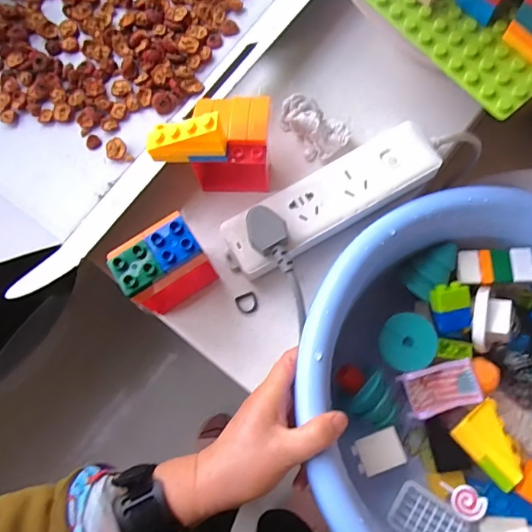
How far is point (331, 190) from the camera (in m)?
0.396
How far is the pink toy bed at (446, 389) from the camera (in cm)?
42.3
